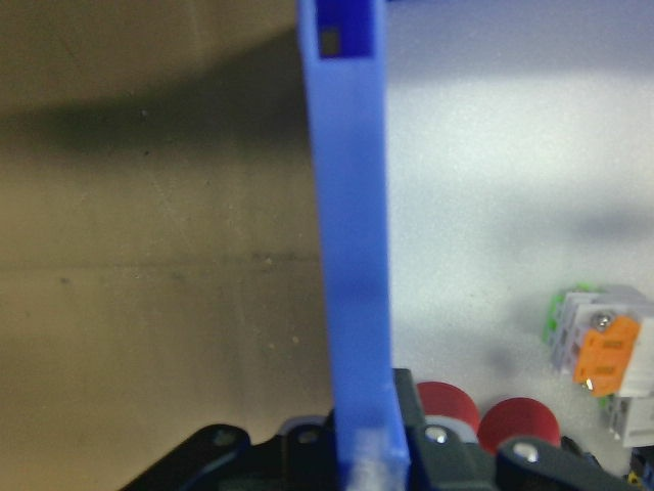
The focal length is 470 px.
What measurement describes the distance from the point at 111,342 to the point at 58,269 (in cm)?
4.9

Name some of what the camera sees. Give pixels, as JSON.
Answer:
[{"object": "blue wall", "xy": [353, 256]}]

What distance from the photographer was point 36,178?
0.226 metres

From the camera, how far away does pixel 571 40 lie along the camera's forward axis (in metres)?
0.203

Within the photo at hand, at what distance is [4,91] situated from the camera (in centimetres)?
21.1

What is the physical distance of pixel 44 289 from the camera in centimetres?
24.9

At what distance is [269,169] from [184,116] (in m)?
0.046

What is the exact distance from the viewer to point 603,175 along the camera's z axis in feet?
0.725

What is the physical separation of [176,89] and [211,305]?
4.41 inches

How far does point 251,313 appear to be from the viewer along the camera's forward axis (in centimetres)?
26.0

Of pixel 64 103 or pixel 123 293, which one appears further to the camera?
pixel 123 293

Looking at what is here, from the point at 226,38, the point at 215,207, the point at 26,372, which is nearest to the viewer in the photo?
the point at 226,38

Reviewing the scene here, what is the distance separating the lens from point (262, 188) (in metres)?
0.234

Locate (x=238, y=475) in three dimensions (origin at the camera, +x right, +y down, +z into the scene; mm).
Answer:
(-20, 49, 100)

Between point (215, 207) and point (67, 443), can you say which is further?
point (67, 443)

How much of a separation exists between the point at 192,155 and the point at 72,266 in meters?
0.088

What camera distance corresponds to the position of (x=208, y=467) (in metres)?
0.102

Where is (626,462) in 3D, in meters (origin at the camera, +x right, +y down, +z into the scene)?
(0.169, 0.124, 0.268)
